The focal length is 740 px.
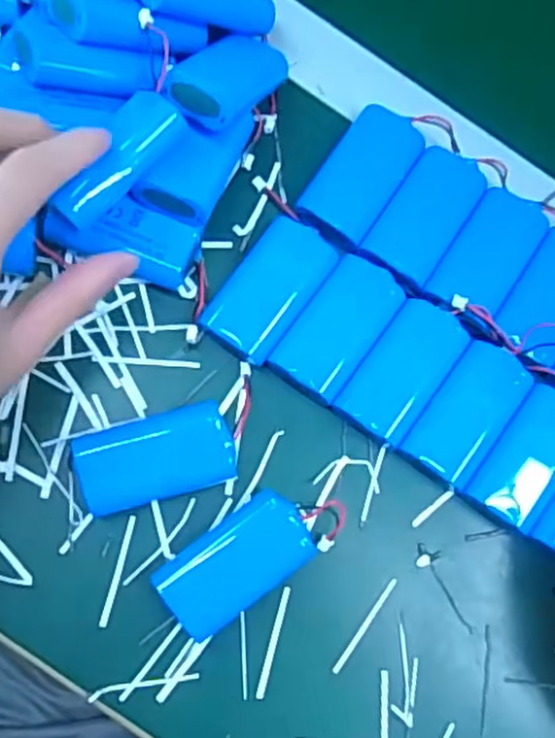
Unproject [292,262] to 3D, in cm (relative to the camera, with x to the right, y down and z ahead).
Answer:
(0.7, -5.1, 35.5)

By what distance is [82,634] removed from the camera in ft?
1.072

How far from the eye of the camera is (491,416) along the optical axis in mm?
349

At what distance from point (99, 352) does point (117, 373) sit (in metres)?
0.013

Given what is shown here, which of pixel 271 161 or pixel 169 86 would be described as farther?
pixel 271 161

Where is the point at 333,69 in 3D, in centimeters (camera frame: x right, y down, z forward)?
(2.9, -15.4, 38.7)

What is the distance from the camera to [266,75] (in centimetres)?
36.8

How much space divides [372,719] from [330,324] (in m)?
0.183

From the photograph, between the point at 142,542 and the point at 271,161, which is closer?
the point at 142,542

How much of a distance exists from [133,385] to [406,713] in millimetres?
198

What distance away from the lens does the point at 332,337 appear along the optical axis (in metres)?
0.350

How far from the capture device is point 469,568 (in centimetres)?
34.5

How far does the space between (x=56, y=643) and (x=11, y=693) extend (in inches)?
4.81

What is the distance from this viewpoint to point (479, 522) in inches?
13.81

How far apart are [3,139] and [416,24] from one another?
29.00 inches

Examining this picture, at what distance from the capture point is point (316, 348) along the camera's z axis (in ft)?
1.144

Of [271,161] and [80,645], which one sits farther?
[271,161]

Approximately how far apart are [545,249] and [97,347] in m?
0.224

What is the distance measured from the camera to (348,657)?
334 millimetres

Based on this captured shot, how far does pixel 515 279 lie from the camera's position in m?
0.361

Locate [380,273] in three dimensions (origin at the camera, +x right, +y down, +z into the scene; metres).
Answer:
(0.050, -0.046, 0.357)
